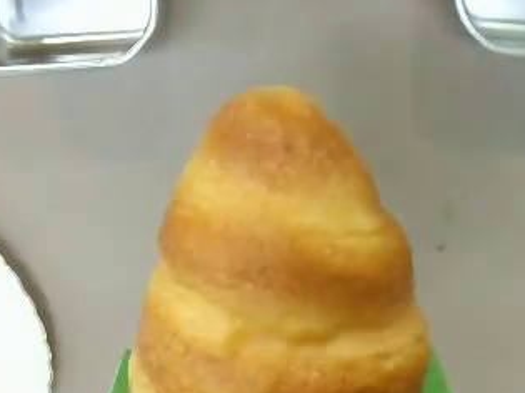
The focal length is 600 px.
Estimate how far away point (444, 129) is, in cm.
32.5
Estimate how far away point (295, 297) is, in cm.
9.5
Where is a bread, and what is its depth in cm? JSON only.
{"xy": [282, 353], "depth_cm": 9.6}
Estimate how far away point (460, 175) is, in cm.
33.2
